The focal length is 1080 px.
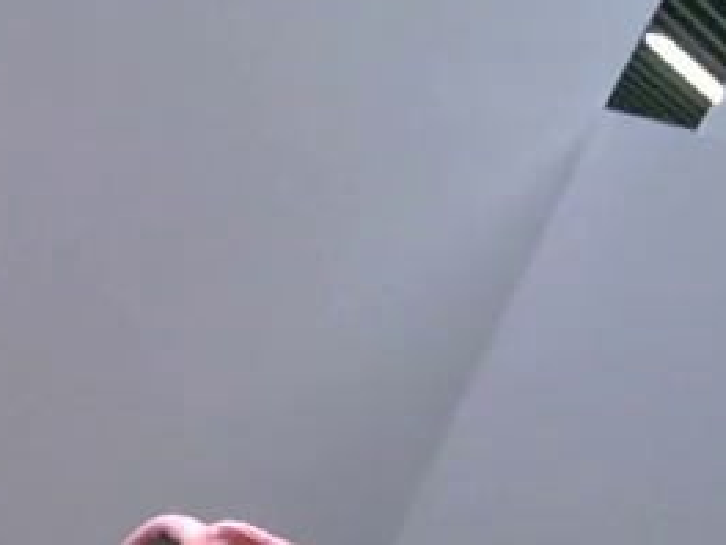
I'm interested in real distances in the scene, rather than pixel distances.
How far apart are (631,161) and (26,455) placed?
0.643 meters

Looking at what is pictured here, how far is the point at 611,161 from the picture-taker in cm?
111.1

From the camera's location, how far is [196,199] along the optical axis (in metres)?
0.824

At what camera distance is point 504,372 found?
3.682 feet

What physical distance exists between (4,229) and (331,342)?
35.5cm

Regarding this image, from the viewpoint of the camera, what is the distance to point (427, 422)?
1134 millimetres

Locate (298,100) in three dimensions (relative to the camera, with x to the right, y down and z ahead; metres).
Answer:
(-0.052, -0.131, 0.860)

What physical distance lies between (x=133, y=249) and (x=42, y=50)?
165mm

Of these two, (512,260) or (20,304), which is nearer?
(20,304)

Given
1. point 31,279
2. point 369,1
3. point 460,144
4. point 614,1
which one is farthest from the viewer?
point 614,1

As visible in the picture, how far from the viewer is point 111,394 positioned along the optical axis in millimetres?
833

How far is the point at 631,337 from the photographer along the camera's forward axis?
3.437 feet

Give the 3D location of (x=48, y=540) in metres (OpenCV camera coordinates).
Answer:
(-0.257, 0.218, 0.840)

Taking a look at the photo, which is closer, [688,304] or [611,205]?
[688,304]

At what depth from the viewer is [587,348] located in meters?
1.073

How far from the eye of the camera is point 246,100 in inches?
32.42

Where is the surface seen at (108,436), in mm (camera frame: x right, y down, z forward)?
(-205, 131, 847)

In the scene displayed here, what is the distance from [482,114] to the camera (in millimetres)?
1012

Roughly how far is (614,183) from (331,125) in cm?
34.2

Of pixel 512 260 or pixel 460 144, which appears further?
pixel 512 260

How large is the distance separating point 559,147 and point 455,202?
14.4 centimetres

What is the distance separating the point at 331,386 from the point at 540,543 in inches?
10.02

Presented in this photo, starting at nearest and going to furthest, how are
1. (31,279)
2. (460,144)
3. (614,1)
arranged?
(31,279), (460,144), (614,1)
